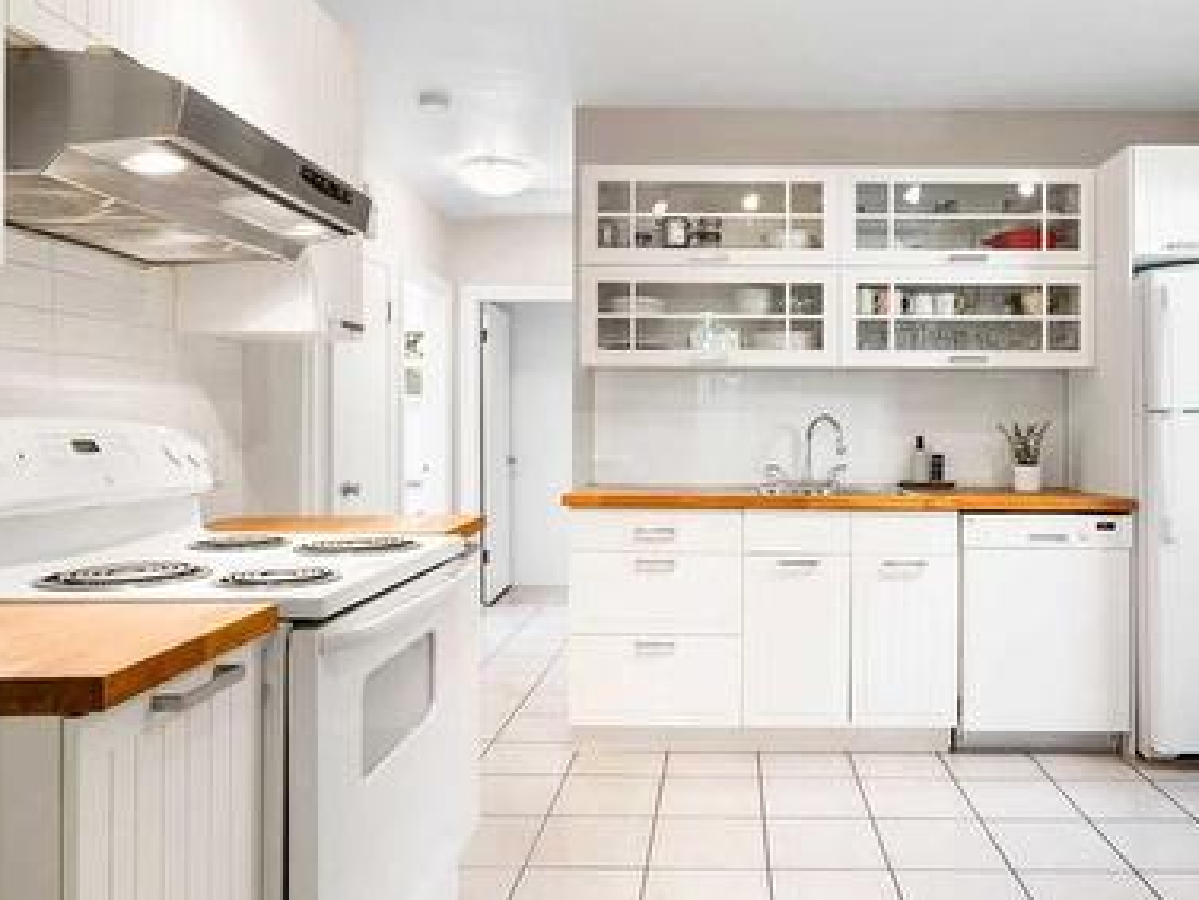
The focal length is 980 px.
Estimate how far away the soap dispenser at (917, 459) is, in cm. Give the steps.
Opposite edges: (919, 434), (918, 485)
Physical size ≈ 20.9 cm
Apparent size = √((919 - 918)² + (485 - 434)²) = 51 px
Depth = focal length · physical size / apparent size = 980 · 20.9 / 51 = 401.6 cm
